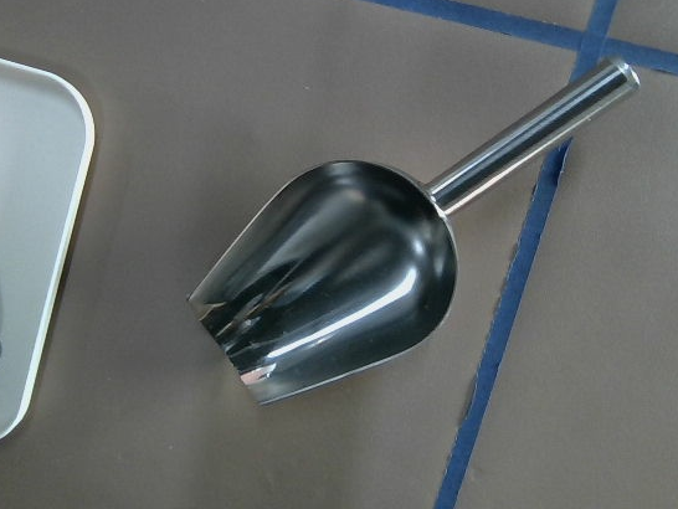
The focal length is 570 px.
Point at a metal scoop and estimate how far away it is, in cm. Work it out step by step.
Location: (335, 279)
Opposite edges: (223, 349), (635, 75)
Size in pixels = sqrt((635 - 223)**2 + (349 - 75)**2) = 495 px
Real size ~ 24.0 cm
Depth = focal length * real size / size in pixels = 570 * 24.0 / 495 = 27.6 cm
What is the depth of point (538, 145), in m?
0.246
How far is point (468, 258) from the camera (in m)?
0.301
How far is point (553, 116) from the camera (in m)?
0.242
